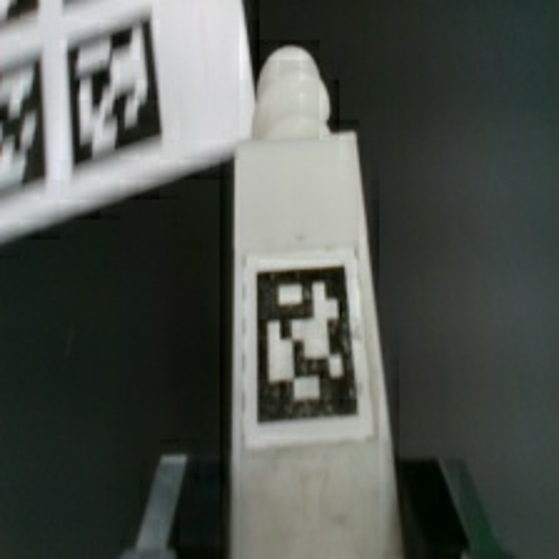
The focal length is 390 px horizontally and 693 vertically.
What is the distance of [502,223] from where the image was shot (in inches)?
7.76

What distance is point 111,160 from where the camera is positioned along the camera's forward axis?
0.206 metres

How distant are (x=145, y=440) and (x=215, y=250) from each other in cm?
6.0

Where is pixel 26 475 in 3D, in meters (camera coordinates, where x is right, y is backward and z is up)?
(-0.120, -0.184, -0.053)

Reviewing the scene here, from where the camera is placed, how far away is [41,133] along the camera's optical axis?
210mm

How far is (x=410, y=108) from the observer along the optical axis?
0.680ft

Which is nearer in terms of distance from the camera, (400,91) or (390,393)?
(390,393)

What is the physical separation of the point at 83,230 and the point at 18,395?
0.175ft

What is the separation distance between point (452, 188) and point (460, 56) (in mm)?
43

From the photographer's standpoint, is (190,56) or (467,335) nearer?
(467,335)

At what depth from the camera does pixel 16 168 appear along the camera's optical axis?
0.207m

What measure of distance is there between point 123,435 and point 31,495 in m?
0.045

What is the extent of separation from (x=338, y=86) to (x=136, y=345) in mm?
127

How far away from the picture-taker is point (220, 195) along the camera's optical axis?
0.661 feet

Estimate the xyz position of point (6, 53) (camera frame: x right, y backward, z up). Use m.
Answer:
(-0.154, -0.218, 0.069)

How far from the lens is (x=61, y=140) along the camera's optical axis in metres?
0.209

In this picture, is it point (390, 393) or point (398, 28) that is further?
point (398, 28)

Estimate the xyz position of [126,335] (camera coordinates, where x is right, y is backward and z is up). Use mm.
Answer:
(-77, -193, -17)

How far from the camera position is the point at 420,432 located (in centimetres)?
18.4

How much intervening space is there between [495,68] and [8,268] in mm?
259

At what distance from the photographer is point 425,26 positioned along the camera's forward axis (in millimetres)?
214
